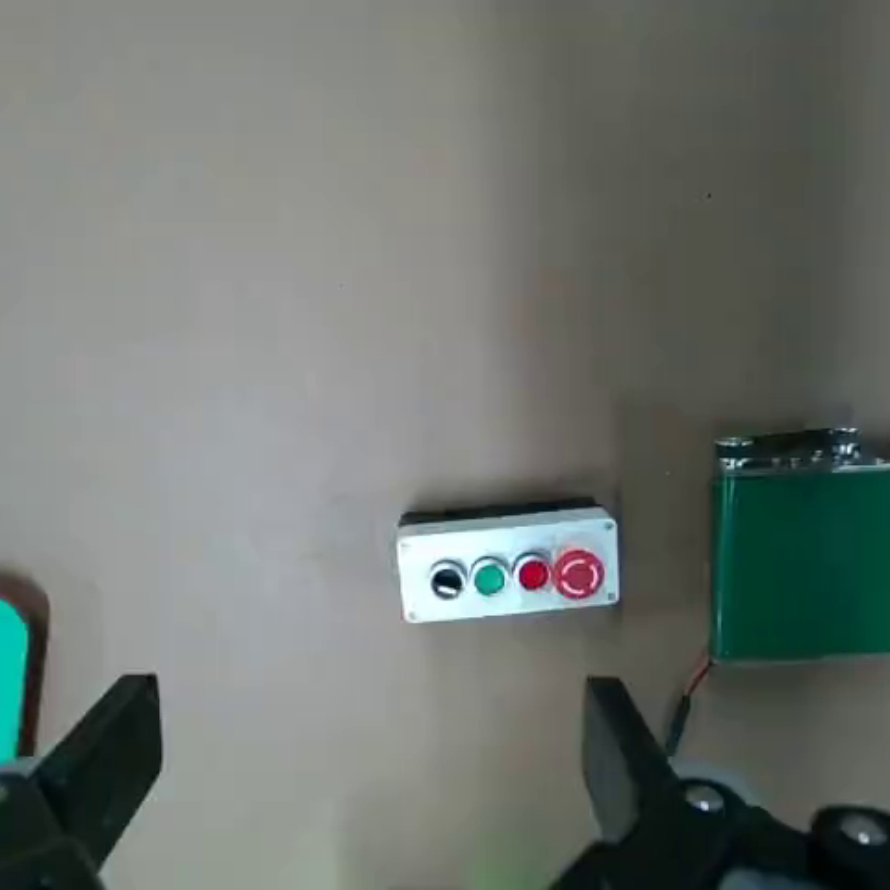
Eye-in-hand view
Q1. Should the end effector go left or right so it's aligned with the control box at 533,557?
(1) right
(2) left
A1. 1

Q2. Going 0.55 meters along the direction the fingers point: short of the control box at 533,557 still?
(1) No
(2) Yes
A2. 1

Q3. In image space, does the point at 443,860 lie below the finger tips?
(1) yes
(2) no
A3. 1

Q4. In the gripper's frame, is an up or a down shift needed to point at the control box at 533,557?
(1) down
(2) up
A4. 1

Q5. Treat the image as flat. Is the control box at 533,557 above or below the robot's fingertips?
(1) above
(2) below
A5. 1

